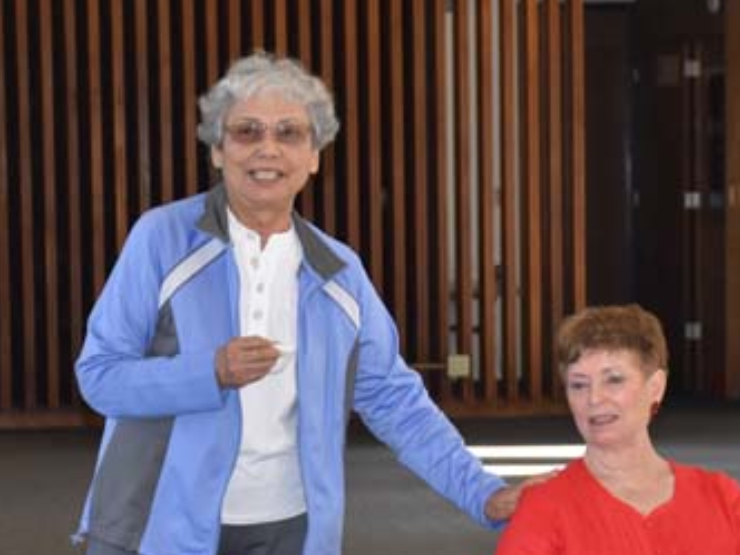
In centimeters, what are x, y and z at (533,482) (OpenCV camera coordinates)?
(29, 37, 444)

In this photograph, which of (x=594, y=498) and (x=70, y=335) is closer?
(x=594, y=498)

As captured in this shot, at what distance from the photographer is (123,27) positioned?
1542 cm

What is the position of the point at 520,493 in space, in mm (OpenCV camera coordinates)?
(271, 390, 4439)

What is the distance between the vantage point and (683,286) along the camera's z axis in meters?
17.4

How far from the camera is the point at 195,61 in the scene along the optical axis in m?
15.4

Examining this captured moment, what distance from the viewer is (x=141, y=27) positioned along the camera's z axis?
15317mm

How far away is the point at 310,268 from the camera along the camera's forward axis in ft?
15.2

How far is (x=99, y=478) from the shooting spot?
4.52 metres

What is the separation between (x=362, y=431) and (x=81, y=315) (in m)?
1.89

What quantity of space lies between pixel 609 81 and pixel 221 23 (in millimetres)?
3696

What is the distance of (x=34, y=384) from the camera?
1541 centimetres

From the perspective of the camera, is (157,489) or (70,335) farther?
(70,335)

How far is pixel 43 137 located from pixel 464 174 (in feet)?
8.67

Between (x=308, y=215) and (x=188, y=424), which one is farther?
(x=308, y=215)

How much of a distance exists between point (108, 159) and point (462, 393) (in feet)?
8.81

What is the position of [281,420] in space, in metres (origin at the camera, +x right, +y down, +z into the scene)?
(-0.16, 0.26, 4.55)

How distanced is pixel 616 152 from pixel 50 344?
5090mm

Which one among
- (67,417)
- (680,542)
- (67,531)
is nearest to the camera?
(680,542)

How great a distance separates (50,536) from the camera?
10793mm

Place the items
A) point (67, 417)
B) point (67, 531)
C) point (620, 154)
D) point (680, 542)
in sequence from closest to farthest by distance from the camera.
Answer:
1. point (680, 542)
2. point (67, 531)
3. point (67, 417)
4. point (620, 154)

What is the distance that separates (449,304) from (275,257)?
36.6 ft

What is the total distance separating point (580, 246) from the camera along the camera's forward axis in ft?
51.8
